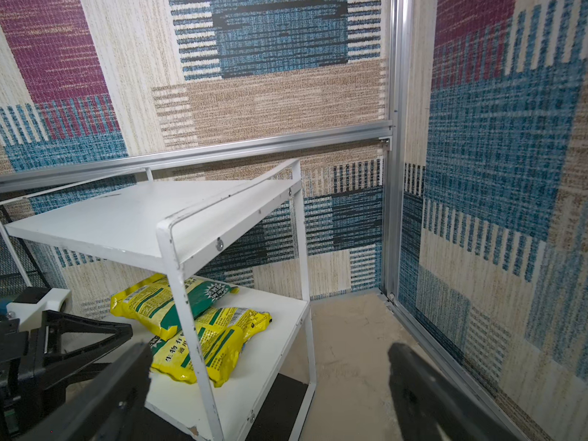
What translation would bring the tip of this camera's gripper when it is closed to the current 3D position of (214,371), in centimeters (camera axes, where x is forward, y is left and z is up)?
(16.1, 7.6, -10.0)

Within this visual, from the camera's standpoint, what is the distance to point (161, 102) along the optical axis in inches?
17.98

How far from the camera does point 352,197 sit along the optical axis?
0.62m

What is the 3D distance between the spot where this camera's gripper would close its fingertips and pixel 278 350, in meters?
0.23

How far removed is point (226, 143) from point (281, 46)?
0.20 metres

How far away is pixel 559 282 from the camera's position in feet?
1.11

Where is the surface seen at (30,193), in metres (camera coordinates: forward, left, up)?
(0.444, 0.528, 0.051)

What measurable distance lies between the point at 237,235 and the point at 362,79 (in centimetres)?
47.9

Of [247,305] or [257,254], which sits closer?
[247,305]

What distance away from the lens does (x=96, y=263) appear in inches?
21.05

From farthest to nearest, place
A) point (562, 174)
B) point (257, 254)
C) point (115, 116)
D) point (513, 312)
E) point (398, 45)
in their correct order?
point (257, 254) > point (398, 45) > point (115, 116) > point (513, 312) > point (562, 174)

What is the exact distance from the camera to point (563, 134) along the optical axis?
0.31m

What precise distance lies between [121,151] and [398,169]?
59.7 centimetres

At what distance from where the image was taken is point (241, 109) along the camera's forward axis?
1.633 ft

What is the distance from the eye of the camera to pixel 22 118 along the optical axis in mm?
407

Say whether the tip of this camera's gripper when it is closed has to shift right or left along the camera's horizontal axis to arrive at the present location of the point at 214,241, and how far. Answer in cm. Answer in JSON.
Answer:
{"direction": "left", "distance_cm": 5.1}

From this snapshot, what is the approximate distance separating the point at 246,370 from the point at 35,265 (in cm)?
55.2

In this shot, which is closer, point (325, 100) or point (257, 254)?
point (325, 100)

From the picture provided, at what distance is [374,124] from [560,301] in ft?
1.28

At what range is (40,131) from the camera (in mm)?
421

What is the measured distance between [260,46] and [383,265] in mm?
567

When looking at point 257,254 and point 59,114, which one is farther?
point 257,254

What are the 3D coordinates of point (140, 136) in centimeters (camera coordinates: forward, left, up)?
(46.8, 31.0, 15.9)

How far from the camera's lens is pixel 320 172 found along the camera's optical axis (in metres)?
0.59

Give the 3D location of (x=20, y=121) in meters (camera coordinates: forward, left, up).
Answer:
(0.408, 0.508, 0.171)

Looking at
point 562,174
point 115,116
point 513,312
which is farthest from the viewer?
point 115,116

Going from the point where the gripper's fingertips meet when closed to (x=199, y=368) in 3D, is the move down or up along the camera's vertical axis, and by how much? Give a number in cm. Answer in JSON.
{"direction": "down", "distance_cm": 5.7}
